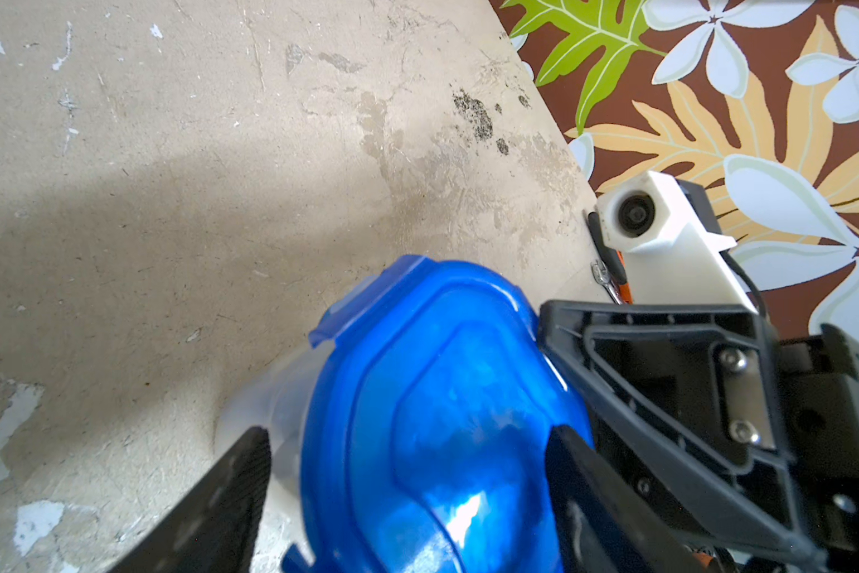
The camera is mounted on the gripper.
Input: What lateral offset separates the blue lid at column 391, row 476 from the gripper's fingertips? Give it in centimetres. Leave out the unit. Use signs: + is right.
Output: -0.5
